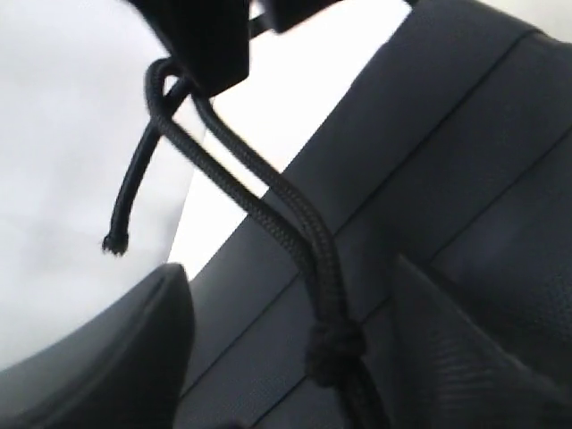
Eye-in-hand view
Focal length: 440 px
Where is the small knot near [116, 243] left-right relative to the gripper fingers, and how far? Give it in centimetres. Roughly is fine.
8 to the left
how far forward must the claw go to be level with the small knot near [116, 243]
Give it in centimetres. Roughly is fine. Digits only.
9
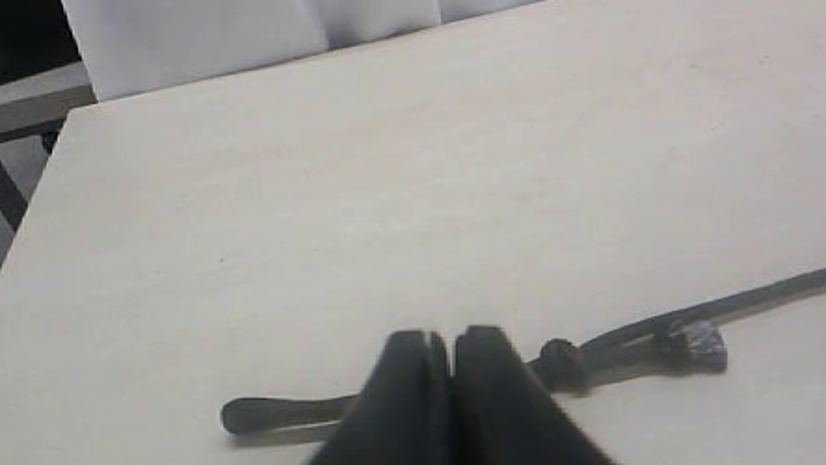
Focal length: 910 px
Where is the small knot near [560, 365] left-right relative to the gripper fingers, and how far? Give it in centimetres. Roughly is fine.
5 to the right
how far forward must the claw go to be level with the small knot near [560, 365]
Give it in centimetres. Roughly is fine. Digits only.
22
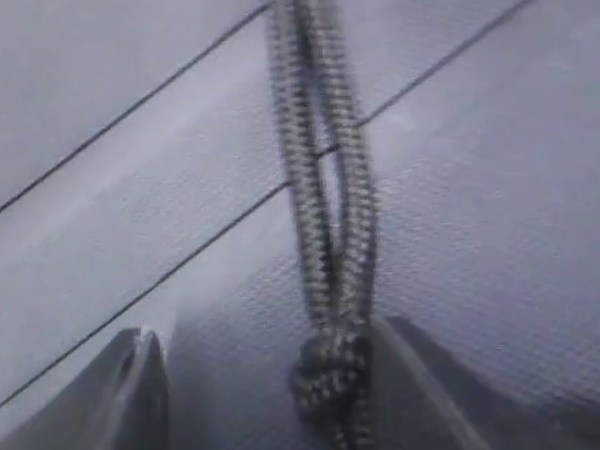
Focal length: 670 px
Where is the small knot near [328, 376] left-right relative to the gripper fingers, and how far? Give it in centimetres. Roughly is fine.
1 to the right
